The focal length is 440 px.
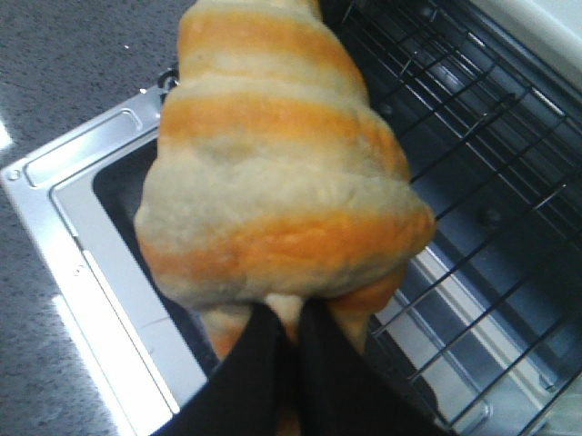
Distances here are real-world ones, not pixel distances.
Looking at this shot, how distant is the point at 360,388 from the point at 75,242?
0.222m

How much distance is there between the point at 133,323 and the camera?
0.233 metres

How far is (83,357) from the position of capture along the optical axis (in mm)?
253

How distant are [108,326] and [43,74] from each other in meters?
0.212

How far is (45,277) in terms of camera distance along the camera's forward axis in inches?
10.68

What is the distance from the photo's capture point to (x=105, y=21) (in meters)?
0.361

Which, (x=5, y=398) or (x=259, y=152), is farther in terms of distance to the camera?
(x=5, y=398)

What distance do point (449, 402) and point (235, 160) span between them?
7.22 inches

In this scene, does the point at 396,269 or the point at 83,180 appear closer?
the point at 396,269

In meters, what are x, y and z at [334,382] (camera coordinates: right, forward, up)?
(0.007, 0.075, -0.029)

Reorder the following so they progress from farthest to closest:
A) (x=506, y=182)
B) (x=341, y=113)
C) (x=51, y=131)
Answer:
(x=51, y=131)
(x=506, y=182)
(x=341, y=113)

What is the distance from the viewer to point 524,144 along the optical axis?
0.964ft

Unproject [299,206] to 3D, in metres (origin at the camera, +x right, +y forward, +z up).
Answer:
(0.001, 0.101, 0.000)

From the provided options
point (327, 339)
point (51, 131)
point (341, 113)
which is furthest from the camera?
point (51, 131)

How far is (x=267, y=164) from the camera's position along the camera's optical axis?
0.349ft

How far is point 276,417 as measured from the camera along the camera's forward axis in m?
0.092

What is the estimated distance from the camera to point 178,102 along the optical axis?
113 millimetres

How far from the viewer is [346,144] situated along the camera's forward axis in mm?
111

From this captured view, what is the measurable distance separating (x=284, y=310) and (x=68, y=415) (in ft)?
0.657

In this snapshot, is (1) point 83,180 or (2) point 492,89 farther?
(2) point 492,89

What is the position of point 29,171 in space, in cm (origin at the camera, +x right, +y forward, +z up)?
(-15.7, 26.6, 2.2)

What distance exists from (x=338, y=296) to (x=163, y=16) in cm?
33.0

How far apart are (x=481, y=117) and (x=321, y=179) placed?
0.233 meters
